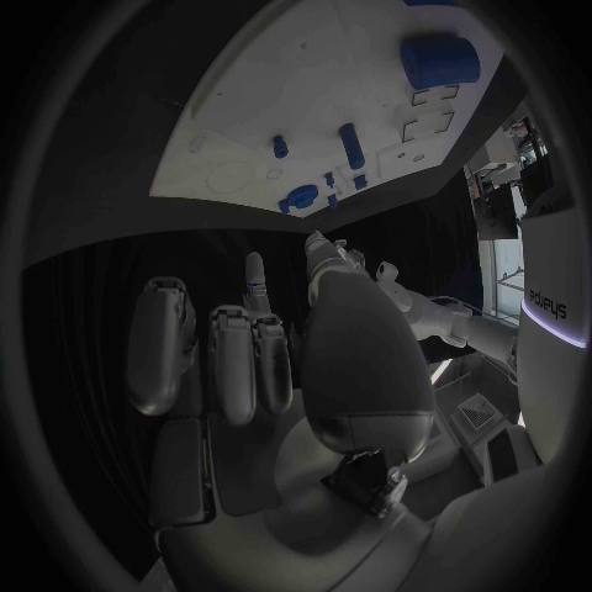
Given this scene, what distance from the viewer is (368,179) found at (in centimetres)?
28.7

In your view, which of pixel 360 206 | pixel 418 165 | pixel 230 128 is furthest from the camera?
pixel 360 206

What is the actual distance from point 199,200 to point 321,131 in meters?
0.184

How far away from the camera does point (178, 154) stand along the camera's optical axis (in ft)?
0.368

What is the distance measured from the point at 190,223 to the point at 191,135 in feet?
0.620

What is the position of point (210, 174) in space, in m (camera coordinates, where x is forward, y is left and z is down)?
(0.163, 0.098, -0.116)

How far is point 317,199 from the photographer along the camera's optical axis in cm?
35.3

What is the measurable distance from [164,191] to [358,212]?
2.073 feet

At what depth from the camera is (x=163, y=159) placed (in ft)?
0.352

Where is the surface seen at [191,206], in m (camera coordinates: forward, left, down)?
(0.213, 0.155, -0.110)

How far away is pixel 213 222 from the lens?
0.298 metres

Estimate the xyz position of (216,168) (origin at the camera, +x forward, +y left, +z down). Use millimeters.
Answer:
(157, 87, -117)

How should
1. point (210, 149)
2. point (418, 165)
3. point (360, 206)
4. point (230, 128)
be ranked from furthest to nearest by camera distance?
point (360, 206)
point (418, 165)
point (210, 149)
point (230, 128)

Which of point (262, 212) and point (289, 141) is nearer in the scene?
point (289, 141)

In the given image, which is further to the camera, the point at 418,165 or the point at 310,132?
the point at 418,165

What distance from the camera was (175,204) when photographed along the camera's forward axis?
0.188m

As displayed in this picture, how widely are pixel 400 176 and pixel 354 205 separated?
7.40 inches

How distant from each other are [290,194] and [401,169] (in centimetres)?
23.4

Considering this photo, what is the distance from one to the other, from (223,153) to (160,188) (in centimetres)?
8.1

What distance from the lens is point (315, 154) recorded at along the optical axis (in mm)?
168

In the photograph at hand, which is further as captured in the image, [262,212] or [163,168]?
[262,212]

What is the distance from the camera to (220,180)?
0.181 meters

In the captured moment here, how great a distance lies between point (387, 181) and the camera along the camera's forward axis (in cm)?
33.2
